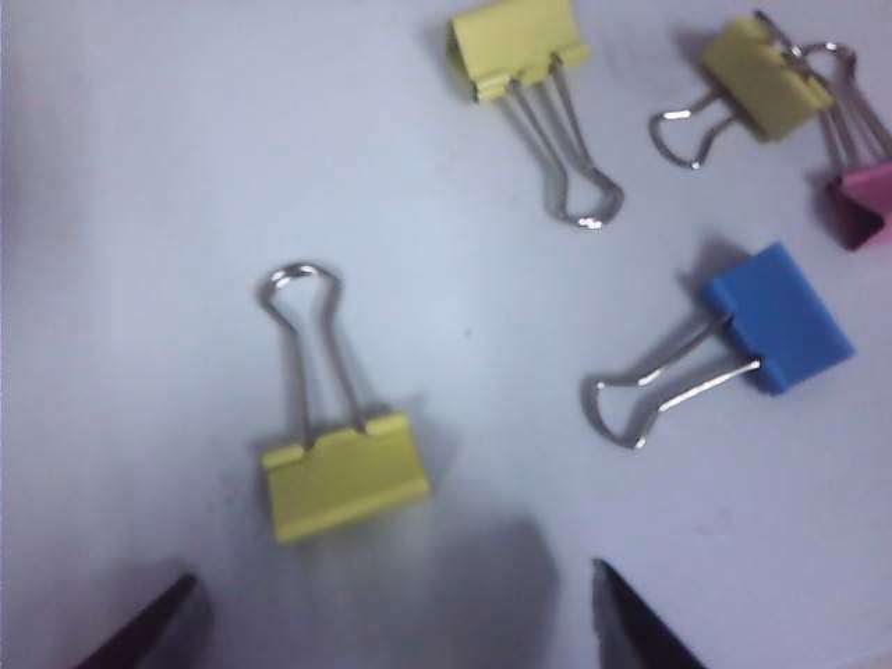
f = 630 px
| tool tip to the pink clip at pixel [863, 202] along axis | 5.7 cm |
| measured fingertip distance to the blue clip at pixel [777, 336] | 8.0 cm |
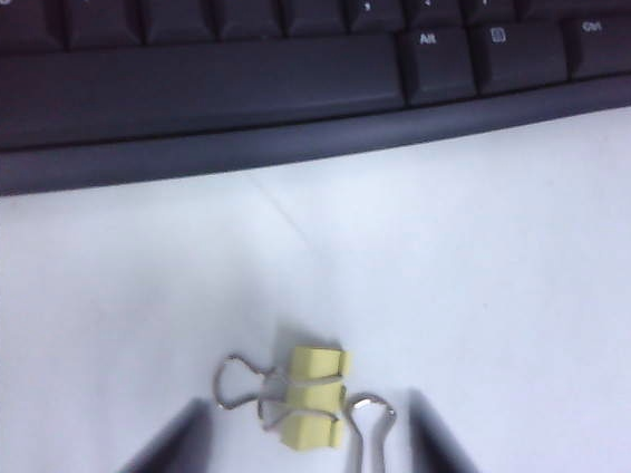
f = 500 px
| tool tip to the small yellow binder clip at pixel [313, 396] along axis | 3.2 cm |
